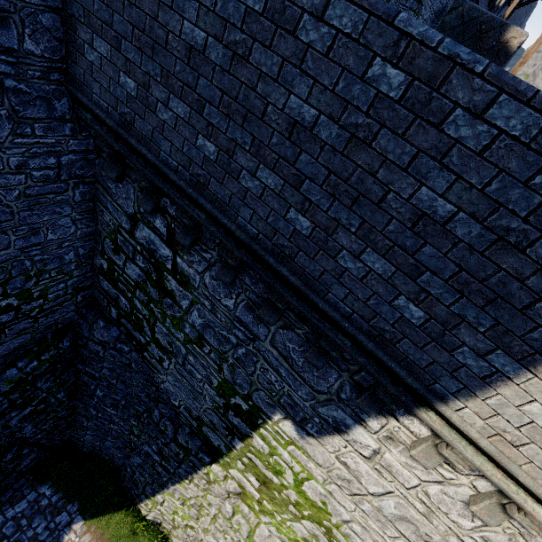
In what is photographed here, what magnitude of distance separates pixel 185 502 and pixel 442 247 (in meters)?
11.8

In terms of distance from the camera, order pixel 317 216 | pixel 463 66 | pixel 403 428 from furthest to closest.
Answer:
pixel 403 428, pixel 317 216, pixel 463 66

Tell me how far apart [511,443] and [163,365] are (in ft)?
24.2

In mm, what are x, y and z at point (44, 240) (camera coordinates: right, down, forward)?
(-4830, -645, 6100)

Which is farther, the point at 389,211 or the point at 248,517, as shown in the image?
the point at 248,517

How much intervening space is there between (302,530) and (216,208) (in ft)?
27.5

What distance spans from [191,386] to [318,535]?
474 centimetres

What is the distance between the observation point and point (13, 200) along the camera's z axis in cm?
509

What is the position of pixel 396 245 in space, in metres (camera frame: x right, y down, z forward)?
(1.22, -0.25, 2.75)

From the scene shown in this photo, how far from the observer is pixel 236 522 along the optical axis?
337 inches

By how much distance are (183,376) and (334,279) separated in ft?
19.1

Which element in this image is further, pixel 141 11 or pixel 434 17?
pixel 434 17

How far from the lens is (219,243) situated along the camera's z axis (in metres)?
4.78

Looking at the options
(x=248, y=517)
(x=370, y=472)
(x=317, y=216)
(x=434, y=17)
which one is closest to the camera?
(x=317, y=216)

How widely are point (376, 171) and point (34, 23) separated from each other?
4907 millimetres

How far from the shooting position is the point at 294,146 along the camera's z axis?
9.59 feet

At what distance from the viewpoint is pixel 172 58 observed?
330 cm

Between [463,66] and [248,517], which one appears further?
[248,517]

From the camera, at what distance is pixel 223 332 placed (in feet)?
18.7

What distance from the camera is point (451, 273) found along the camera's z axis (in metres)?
2.59

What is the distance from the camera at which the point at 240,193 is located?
352cm

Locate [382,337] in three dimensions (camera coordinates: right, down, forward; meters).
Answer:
(1.27, 0.76, 3.22)

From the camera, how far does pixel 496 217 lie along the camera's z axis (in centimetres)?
225
